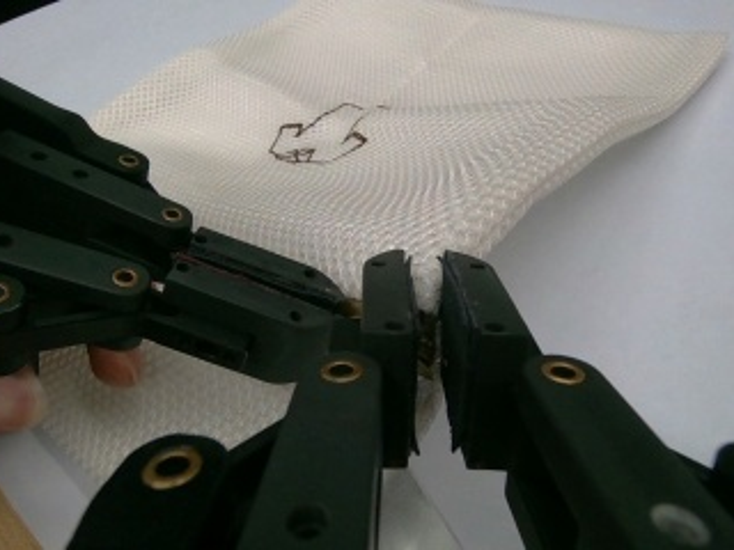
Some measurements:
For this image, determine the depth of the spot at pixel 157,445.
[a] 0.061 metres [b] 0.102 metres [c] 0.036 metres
a
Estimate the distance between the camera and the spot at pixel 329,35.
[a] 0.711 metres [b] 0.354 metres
b
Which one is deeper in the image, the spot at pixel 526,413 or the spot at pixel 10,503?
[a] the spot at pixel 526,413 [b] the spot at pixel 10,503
b
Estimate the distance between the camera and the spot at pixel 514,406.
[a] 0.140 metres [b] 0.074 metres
b
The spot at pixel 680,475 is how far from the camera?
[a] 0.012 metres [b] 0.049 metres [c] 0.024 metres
b
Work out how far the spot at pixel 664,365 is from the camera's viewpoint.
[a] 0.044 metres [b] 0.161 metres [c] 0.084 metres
b
